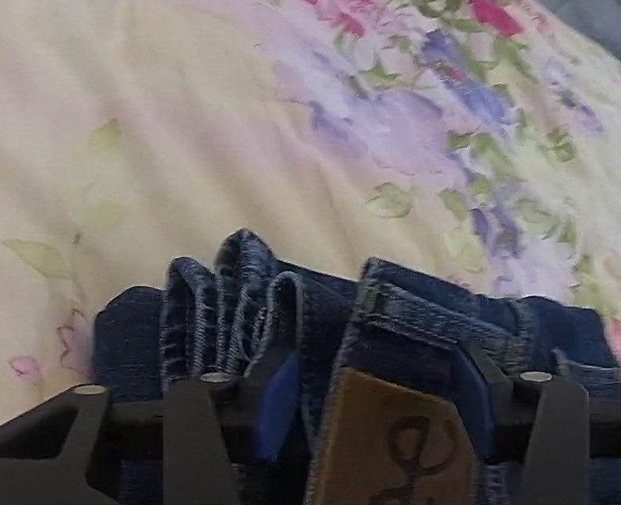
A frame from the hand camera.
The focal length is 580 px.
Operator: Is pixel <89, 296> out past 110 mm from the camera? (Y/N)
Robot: Y
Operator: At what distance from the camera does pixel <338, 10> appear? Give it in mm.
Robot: Its depth is about 354 mm.
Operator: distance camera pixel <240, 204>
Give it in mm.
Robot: Pixel <240, 204> sits about 233 mm away.
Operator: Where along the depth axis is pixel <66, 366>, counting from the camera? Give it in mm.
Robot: Its depth is about 165 mm.
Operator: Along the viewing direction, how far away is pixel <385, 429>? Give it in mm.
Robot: Roughly 142 mm from the viewpoint.
